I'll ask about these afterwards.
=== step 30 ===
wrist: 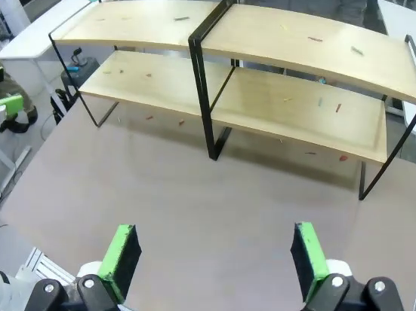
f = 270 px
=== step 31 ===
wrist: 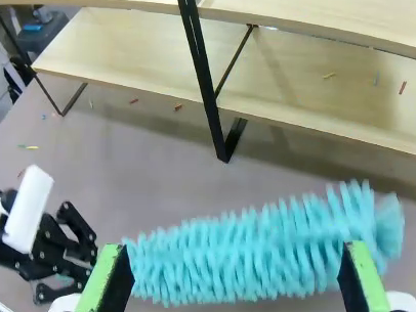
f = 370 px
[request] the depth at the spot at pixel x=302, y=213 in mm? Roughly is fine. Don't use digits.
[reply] Three hundred twenty millimetres
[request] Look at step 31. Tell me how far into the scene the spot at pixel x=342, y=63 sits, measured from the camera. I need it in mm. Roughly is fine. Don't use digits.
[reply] Five hundred fifty-eight millimetres
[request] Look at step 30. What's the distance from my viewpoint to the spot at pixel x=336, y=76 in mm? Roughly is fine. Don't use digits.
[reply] Three hundred seventy-nine millimetres
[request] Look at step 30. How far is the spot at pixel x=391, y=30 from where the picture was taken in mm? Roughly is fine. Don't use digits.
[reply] One thousand sixteen millimetres
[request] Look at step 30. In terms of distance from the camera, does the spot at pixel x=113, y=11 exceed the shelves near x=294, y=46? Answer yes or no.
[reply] Yes
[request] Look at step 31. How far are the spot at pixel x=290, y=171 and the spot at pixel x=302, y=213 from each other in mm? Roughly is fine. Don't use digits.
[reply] Three hundred thirty-six millimetres
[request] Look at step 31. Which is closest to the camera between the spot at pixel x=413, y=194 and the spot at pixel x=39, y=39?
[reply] The spot at pixel x=413, y=194
